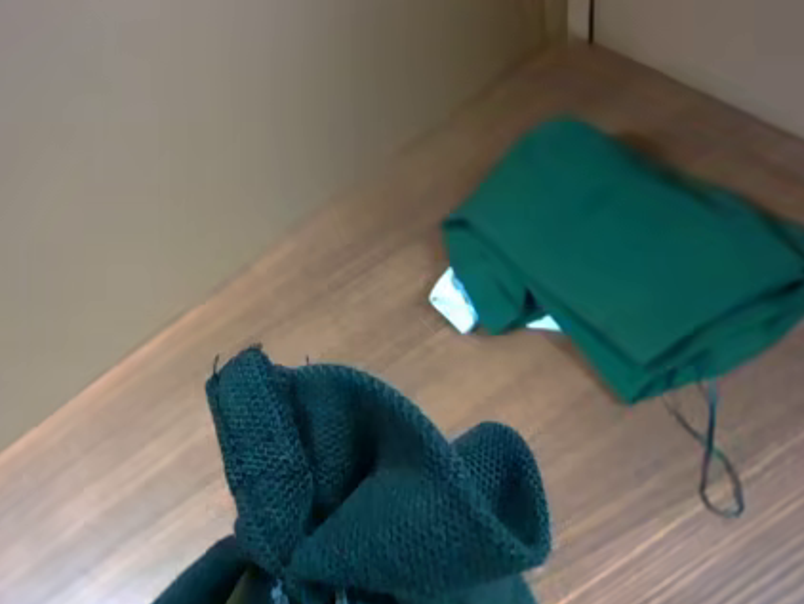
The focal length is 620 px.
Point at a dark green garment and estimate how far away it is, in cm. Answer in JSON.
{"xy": [597, 239], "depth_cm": 53.7}
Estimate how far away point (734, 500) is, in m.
0.451
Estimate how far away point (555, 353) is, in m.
0.561
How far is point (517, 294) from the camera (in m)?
0.563
